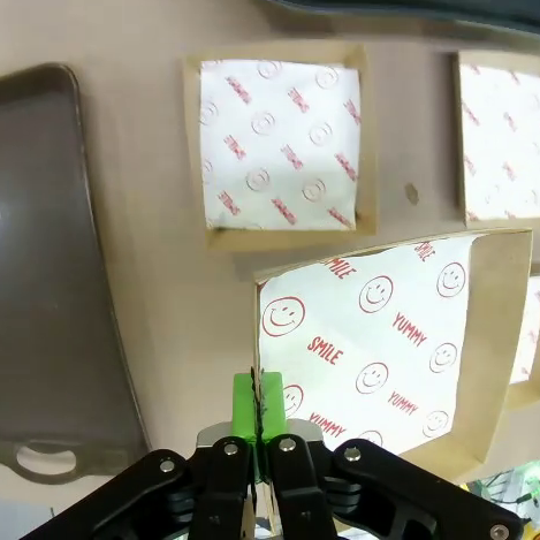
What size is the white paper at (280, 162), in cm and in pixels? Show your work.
Real size: about 13.1 cm
Opposite edges: (280, 62), (280, 229)
Size in pixels = 229 - 62 = 167 px
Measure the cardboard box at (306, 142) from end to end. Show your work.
Real size: about 14.6 cm
Opposite edges: (189, 152), (376, 137)
Size in pixels = sqrt((376 - 189)^2 + (152 - 137)^2) = 188 px
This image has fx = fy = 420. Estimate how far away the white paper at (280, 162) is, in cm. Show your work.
Depth = focal length * real size / size in pixels = 420 * 13.1 / 167 = 32.9 cm
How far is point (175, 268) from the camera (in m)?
0.34
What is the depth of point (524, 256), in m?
0.16
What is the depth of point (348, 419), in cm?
17.4
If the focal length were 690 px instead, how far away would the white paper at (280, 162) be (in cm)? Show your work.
Depth = focal length * real size / size in pixels = 690 * 13.1 / 167 = 54.1 cm
